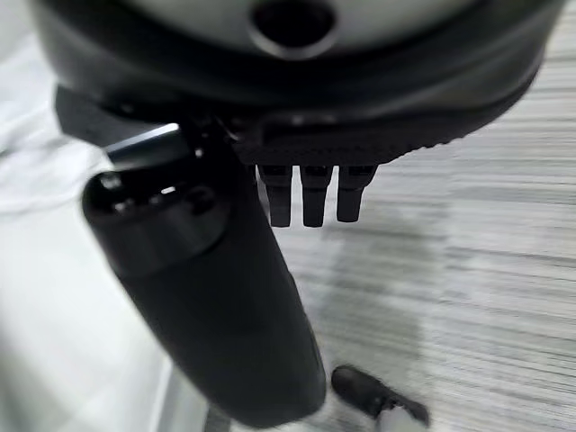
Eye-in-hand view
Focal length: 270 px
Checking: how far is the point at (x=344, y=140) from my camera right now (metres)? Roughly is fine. 0.07 metres
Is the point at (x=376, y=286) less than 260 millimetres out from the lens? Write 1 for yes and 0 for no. 0
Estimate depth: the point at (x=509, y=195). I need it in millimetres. 564 millimetres
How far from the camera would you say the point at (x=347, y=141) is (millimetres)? 68 millimetres
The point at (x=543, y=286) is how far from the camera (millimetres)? 509 millimetres
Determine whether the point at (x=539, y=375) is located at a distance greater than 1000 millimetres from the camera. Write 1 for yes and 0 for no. 0
